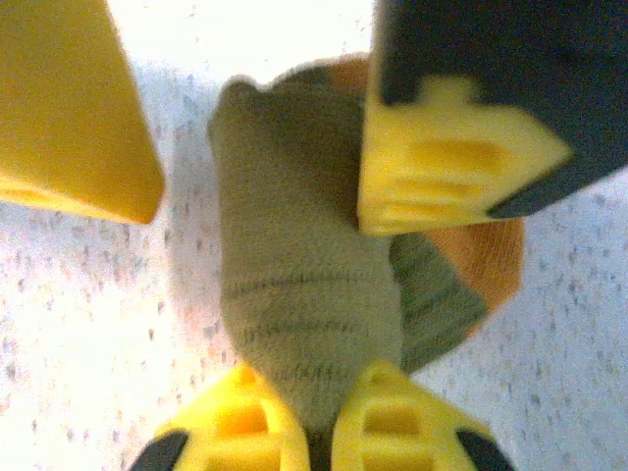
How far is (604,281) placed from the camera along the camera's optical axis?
0.132m

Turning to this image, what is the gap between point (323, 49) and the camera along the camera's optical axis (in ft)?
0.489

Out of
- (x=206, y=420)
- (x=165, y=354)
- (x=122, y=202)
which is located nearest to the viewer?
(x=206, y=420)

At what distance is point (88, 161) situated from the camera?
0.249 feet

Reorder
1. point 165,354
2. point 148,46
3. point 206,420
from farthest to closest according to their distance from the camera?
1. point 148,46
2. point 165,354
3. point 206,420

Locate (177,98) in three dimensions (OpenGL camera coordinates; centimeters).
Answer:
(-5.0, 5.1, -13.9)

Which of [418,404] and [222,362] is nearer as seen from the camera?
[418,404]

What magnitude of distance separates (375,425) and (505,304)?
3.10 inches

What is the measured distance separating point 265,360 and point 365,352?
21mm

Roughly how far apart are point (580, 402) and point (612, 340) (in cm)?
2.5

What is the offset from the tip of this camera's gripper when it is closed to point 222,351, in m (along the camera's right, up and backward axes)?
(-0.030, 0.000, -0.024)

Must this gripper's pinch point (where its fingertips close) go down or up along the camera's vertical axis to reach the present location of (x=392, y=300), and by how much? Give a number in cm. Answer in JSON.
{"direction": "up", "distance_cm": 2.0}

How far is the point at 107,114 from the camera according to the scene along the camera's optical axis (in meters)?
0.080

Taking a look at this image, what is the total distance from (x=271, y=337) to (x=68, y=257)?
0.084 m

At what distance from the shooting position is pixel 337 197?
8.6 centimetres

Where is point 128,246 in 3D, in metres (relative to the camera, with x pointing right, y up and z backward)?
(-0.061, -0.002, -0.124)

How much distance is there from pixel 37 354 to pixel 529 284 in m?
0.158

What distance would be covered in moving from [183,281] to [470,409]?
99 mm

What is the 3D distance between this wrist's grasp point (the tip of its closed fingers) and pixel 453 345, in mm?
50

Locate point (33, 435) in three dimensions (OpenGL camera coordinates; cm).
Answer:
(-8.0, -5.6, -10.8)

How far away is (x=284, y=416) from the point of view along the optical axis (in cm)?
6.6

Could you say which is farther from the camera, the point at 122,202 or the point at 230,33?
the point at 230,33

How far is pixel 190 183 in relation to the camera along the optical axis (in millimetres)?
131

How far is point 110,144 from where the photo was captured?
0.081 meters

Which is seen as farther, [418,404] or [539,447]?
[539,447]

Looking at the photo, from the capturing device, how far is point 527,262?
0.433 feet

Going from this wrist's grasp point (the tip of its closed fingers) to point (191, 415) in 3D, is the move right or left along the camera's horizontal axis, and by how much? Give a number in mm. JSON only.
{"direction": "left", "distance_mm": 23}
